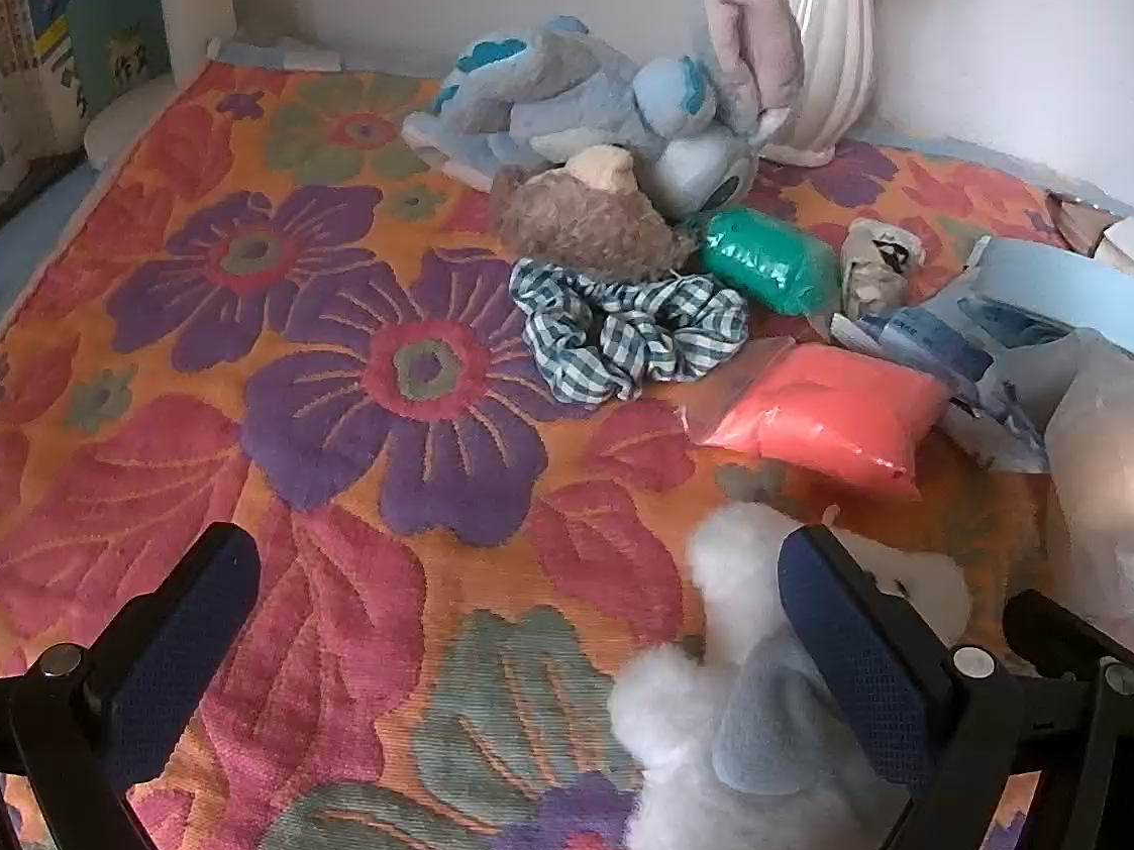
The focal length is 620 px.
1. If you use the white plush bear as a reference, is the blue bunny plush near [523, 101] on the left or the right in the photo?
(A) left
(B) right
A
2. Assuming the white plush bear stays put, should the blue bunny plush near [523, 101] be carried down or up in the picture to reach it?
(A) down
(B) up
A
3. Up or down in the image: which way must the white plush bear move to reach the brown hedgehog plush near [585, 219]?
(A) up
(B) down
A
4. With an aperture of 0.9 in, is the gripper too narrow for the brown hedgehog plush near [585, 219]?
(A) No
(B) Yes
B
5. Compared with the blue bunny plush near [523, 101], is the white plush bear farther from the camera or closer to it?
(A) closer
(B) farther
A
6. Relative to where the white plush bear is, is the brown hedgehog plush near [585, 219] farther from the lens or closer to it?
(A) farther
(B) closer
A
